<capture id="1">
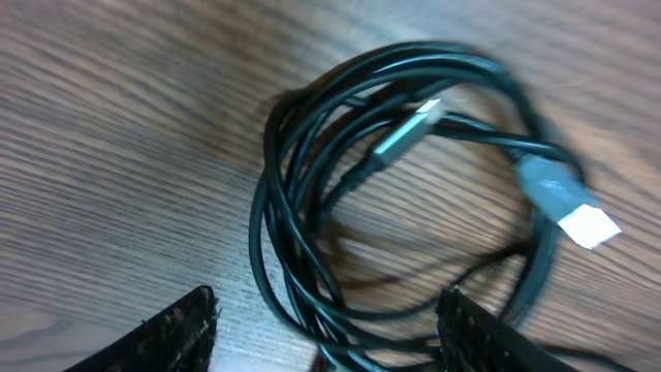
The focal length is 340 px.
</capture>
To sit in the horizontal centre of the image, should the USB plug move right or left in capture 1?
left
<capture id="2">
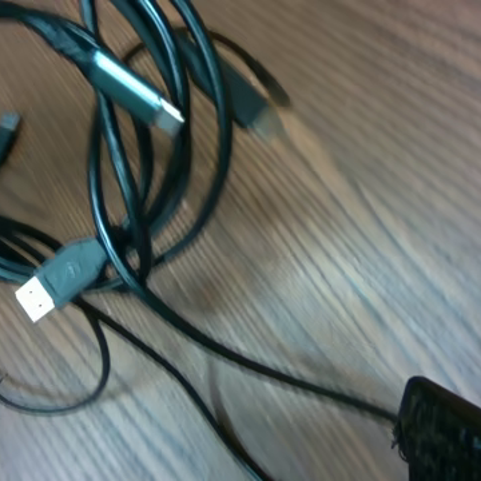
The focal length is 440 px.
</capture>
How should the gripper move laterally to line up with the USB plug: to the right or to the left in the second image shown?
left
